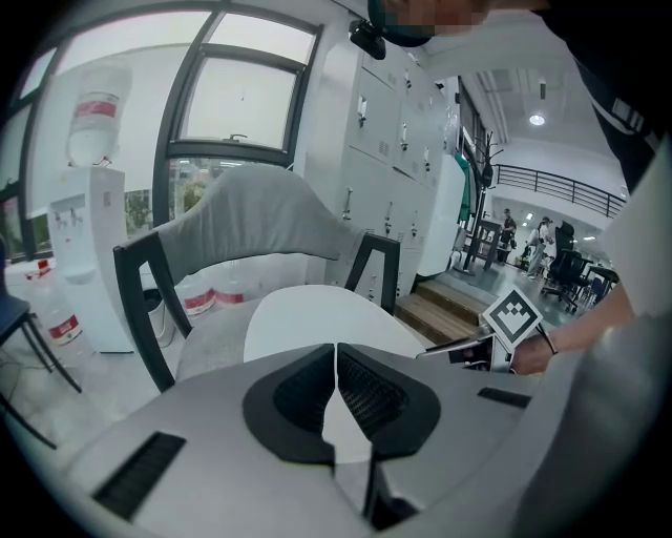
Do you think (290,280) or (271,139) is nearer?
(290,280)

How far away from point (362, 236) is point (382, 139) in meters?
0.634

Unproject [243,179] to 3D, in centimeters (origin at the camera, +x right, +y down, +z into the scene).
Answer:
(-26.4, -24.8, 38.3)

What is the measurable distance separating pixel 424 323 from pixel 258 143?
1.832 metres

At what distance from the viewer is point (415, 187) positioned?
3.059ft

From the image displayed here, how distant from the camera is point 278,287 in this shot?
33.36 inches

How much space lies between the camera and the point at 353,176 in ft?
2.209

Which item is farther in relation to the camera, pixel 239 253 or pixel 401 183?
pixel 401 183

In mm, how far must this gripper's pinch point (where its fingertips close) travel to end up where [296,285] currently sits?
821

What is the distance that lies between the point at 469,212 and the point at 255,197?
241.8 cm

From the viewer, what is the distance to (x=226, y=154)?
0.886 metres

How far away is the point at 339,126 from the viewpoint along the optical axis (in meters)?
0.597

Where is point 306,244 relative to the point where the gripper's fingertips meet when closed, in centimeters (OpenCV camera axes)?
(-10.6, -12.6, 40.6)

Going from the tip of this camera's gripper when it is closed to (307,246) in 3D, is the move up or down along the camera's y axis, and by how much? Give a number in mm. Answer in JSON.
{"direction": "up", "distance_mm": 119}

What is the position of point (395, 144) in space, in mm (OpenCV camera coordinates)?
(328, -673, 724)

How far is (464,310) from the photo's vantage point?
1.026 m

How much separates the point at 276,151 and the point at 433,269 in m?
1.702

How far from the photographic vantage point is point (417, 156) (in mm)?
845

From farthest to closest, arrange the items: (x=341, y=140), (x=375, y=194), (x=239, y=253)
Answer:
(x=375, y=194), (x=341, y=140), (x=239, y=253)

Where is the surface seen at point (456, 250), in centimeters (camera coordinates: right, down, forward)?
(203.5, -26.4, 231.5)

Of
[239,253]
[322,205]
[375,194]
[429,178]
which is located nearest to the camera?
[239,253]

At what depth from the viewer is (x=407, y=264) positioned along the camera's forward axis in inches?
47.28

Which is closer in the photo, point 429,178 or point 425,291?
point 429,178

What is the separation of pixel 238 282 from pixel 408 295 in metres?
1.323

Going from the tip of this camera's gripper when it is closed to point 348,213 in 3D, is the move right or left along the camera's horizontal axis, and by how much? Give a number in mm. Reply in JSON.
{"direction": "right", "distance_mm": 50}

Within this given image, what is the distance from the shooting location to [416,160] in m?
0.851

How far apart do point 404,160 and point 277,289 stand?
3.457 feet
